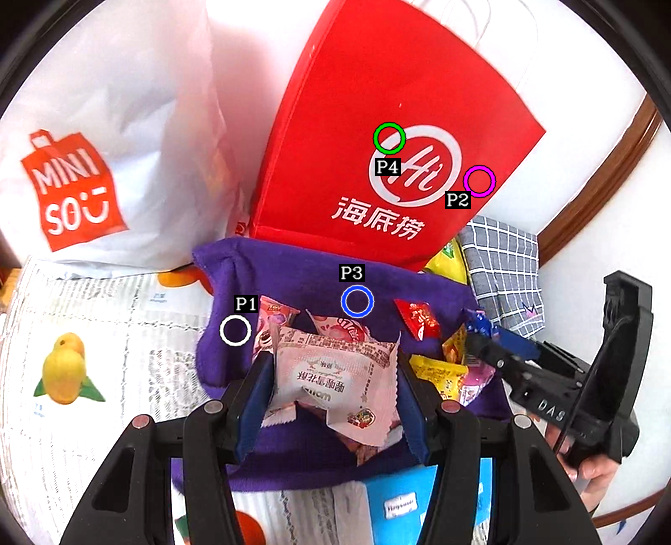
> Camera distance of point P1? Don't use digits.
Twenty centimetres.
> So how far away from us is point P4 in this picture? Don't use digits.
Sixteen centimetres.
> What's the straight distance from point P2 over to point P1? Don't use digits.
Twenty-six centimetres.
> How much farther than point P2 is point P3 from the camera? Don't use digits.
Eight centimetres.
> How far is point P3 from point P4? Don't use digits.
Seventeen centimetres.
